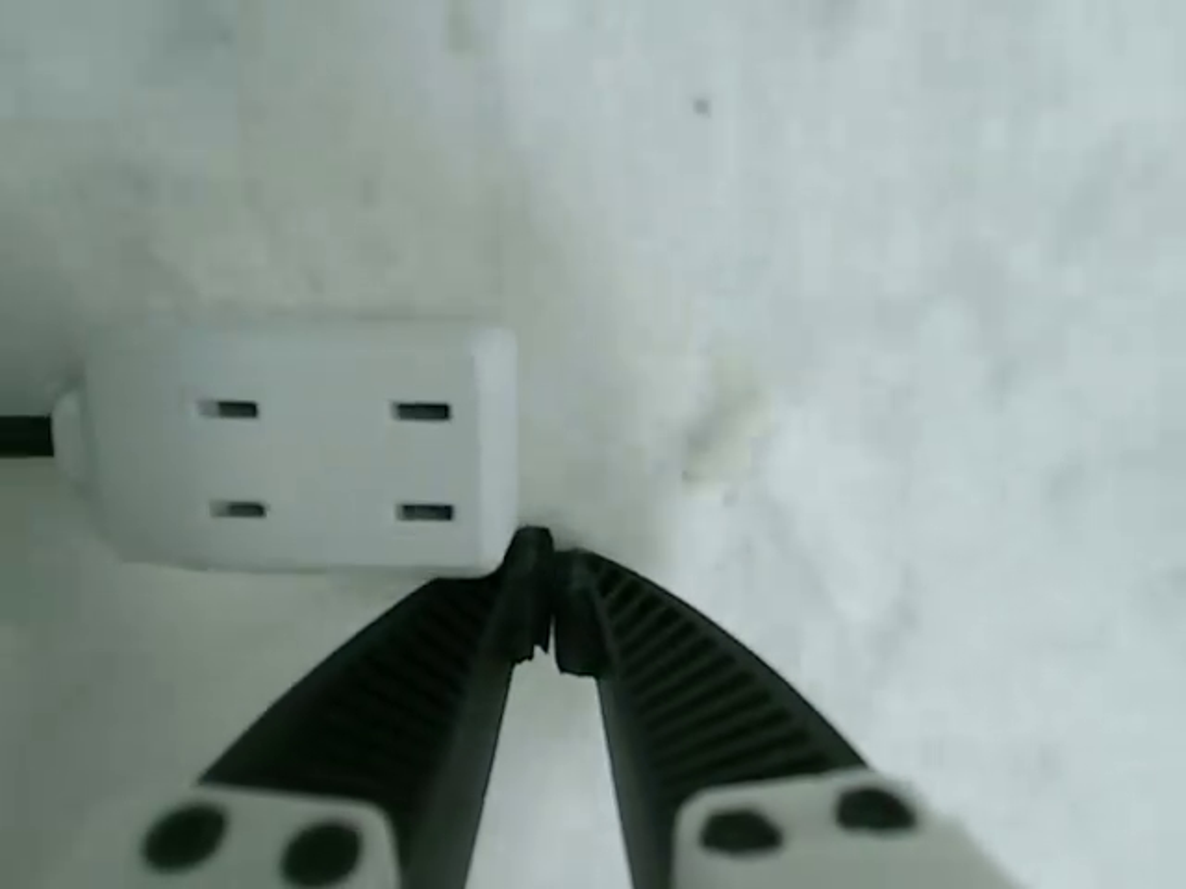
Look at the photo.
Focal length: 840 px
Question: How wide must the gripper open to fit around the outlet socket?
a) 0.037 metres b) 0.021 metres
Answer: a)

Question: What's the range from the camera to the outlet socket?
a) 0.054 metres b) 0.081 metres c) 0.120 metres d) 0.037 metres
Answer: c)

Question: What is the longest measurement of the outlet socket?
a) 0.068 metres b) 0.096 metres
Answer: a)

